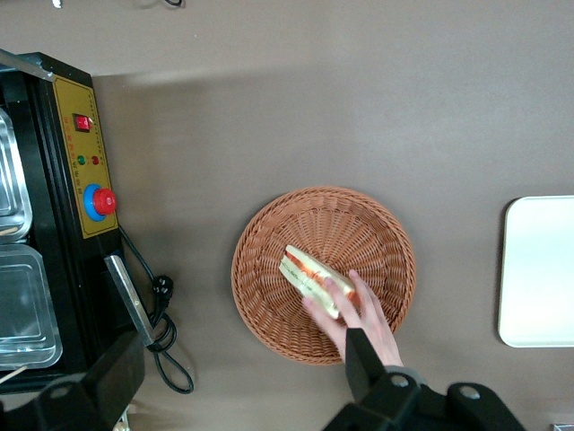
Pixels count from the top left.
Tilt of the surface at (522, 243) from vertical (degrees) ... 89
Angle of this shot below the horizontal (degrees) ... 82
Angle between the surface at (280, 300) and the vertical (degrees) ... 86
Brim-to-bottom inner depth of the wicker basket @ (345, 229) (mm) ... 49
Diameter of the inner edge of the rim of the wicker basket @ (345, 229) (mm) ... 274
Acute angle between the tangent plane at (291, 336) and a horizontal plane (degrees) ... 61
